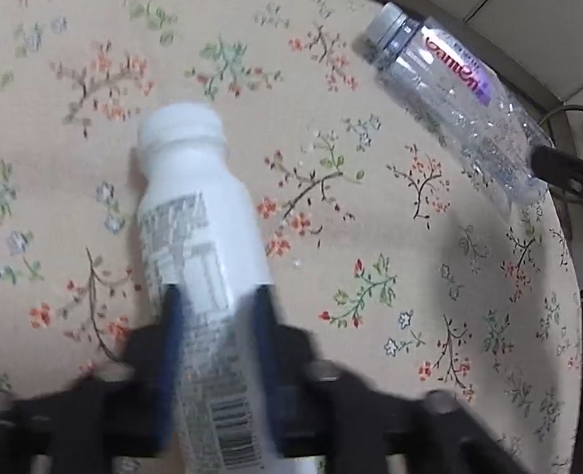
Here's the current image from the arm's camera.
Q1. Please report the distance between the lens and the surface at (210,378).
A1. The surface at (210,378) is at a depth of 116 mm.

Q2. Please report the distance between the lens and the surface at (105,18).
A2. The surface at (105,18) is at a depth of 173 mm.

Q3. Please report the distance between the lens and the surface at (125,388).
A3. The surface at (125,388) is at a depth of 75 mm.

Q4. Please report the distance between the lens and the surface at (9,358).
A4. The surface at (9,358) is at a depth of 125 mm.

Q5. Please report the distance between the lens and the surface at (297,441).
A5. The surface at (297,441) is at a depth of 73 mm.

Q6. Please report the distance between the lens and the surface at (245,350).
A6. The surface at (245,350) is at a depth of 119 mm.

